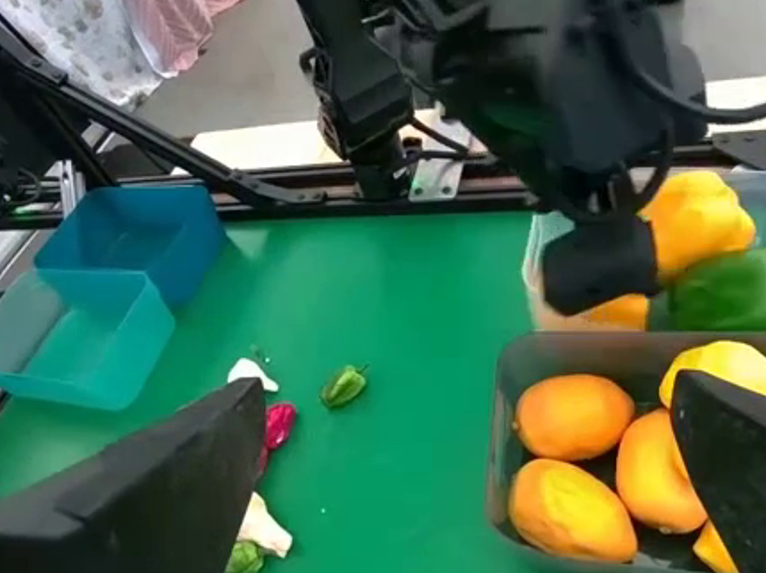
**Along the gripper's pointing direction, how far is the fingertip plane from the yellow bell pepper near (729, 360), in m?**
0.211 metres

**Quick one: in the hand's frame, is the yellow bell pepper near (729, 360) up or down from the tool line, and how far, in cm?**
down by 9.3 centimetres

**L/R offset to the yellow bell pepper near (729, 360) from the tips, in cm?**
right by 18.4 centimetres

